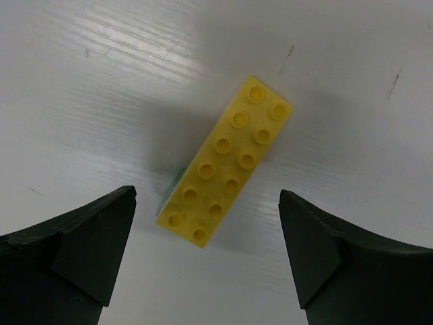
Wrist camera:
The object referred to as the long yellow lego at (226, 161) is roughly 3.8 in long.
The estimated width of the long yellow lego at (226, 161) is 1.2 in.
